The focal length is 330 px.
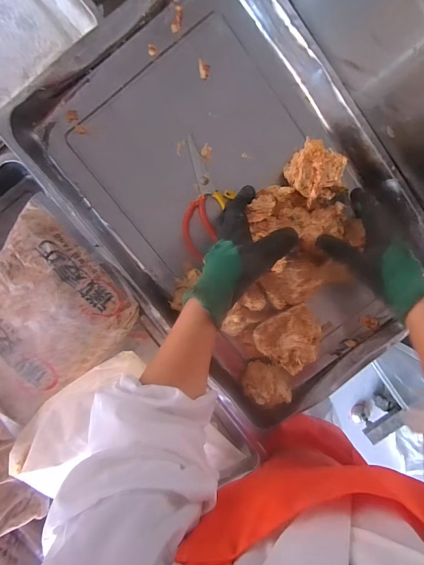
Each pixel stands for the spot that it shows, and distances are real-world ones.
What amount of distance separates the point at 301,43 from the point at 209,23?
131mm

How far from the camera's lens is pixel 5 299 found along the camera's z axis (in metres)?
0.43

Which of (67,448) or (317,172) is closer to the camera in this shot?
(67,448)

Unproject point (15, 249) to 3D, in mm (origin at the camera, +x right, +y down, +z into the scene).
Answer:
(-259, -43, 435)

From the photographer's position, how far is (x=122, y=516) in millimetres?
234

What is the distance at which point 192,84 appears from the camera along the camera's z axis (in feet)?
1.55

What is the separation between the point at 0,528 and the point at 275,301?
482 mm

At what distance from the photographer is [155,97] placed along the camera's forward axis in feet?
1.56

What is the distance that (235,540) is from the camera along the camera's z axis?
0.740ft

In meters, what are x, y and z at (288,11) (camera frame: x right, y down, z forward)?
(0.099, -0.349, 0.425)

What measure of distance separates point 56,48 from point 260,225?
1.343 ft

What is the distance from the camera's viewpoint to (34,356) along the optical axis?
0.43m

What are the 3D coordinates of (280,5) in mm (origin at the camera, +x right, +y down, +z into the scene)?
(88, -356, 424)

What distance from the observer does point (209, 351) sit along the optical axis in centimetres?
37.0

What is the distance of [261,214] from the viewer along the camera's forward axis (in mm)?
437

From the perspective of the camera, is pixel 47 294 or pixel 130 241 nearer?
pixel 47 294

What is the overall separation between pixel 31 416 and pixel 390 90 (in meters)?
0.61

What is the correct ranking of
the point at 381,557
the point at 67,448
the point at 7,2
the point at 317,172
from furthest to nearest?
the point at 7,2 > the point at 317,172 > the point at 67,448 > the point at 381,557

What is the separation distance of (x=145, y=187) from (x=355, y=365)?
1.385 feet

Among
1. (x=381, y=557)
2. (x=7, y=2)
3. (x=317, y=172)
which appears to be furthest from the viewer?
(x=7, y=2)

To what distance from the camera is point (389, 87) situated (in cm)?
37.7

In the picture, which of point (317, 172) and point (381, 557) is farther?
point (317, 172)

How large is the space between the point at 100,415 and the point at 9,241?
0.896 feet
